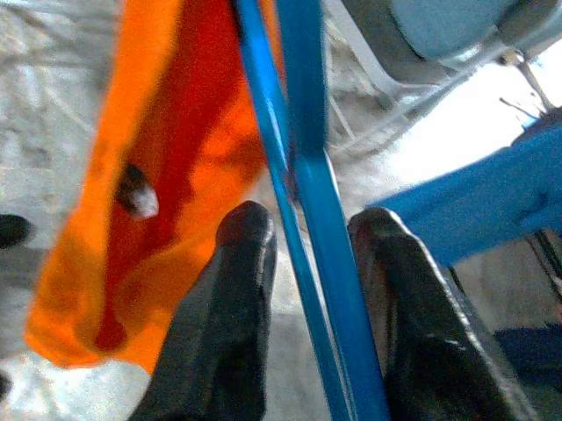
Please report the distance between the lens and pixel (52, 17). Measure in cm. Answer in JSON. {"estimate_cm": 94.8}
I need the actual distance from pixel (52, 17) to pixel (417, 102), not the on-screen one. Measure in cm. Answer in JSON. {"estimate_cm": 102.6}
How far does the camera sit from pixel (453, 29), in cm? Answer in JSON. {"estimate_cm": 92.3}
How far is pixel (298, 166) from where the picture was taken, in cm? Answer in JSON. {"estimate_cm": 8.5}
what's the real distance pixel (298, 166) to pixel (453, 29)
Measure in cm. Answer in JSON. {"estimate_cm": 105.3}
